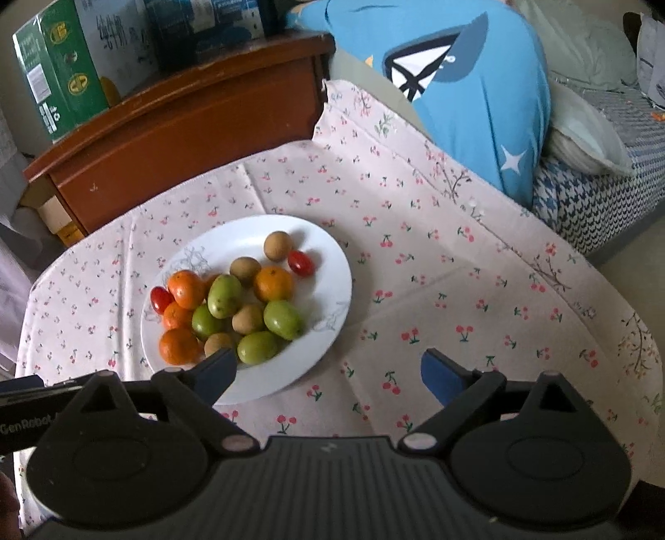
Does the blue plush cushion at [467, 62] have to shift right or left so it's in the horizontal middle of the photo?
Left.
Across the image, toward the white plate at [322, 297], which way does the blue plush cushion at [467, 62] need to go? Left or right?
Left.
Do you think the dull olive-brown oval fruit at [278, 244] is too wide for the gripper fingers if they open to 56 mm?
No.
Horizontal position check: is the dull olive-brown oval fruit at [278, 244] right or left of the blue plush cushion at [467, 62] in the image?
Left.
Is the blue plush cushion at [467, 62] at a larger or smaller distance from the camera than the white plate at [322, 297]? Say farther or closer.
Closer.
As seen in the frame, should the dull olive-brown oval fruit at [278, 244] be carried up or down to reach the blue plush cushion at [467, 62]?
Up.
